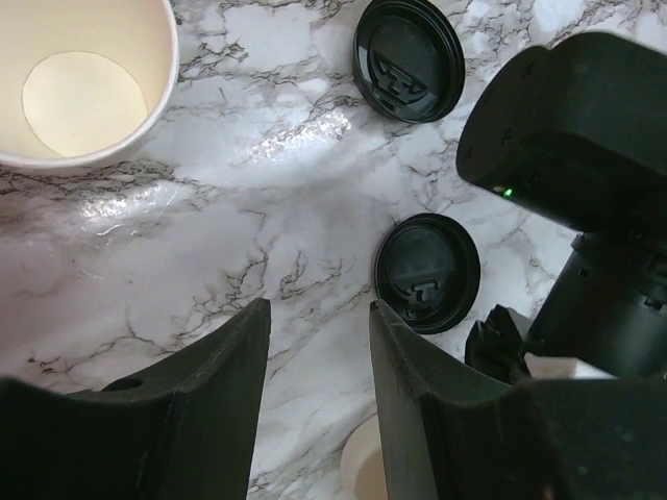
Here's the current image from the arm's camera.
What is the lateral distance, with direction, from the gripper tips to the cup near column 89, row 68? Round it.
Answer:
left by 0.13 meters
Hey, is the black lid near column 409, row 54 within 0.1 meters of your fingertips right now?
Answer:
no
